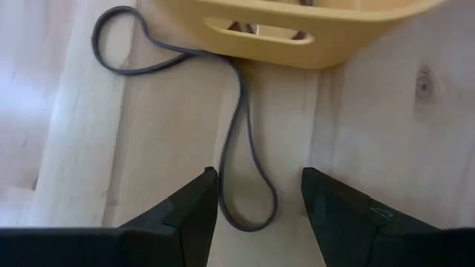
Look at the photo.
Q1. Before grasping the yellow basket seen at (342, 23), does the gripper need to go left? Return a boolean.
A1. False

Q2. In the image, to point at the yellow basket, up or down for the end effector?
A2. Up.

